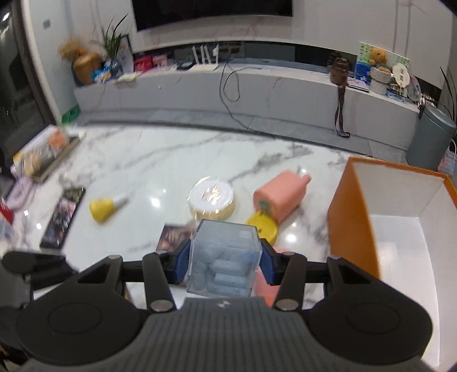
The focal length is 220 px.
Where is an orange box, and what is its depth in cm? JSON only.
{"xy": [392, 216], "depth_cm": 30.1}
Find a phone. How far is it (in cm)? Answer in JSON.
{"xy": [56, 231], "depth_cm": 33.6}
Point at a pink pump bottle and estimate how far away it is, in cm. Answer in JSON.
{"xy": [281, 195], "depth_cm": 29.5}
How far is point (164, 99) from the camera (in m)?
1.548
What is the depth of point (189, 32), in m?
1.301
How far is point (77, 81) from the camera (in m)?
1.797
